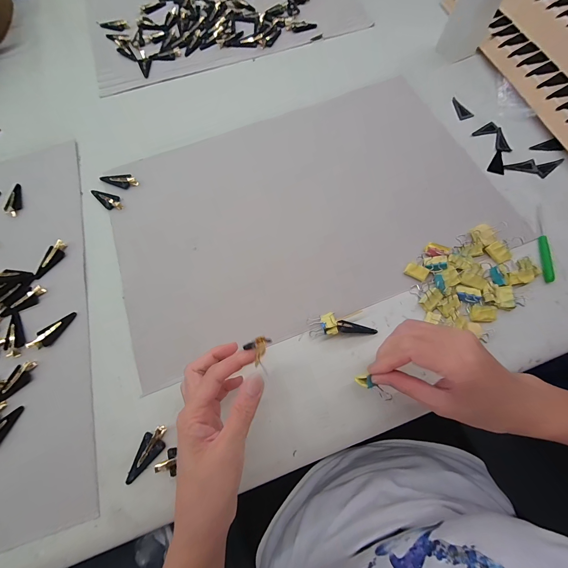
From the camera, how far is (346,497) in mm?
344

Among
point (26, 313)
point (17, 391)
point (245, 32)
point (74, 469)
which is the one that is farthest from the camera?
point (245, 32)

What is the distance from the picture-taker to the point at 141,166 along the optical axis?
1.461ft

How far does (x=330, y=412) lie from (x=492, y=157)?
1.488ft

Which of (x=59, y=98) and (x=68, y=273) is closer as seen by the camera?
(x=68, y=273)

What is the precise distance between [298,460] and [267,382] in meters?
0.087

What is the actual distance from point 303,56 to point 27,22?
0.566 m

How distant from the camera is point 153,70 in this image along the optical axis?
1.696 ft

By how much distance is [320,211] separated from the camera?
1.736ft

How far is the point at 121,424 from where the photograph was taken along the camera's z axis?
1.041ft

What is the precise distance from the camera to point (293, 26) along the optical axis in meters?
0.540

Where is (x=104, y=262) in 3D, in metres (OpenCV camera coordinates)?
(-0.256, -0.030, 0.387)

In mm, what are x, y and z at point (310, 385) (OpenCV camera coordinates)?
(32, 120, 319)

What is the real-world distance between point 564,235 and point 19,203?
2.644 feet

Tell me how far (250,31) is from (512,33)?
485mm

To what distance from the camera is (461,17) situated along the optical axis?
0.450 metres

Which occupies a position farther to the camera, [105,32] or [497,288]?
[105,32]

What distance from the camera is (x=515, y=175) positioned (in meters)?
0.409

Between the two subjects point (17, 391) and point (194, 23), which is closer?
point (17, 391)

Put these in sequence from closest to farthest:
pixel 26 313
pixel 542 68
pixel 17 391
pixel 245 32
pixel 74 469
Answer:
1. pixel 74 469
2. pixel 17 391
3. pixel 26 313
4. pixel 542 68
5. pixel 245 32

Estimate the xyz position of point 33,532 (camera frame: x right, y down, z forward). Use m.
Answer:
(-0.257, 0.255, 0.278)

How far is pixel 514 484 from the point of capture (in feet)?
1.324

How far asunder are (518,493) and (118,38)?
1060 mm
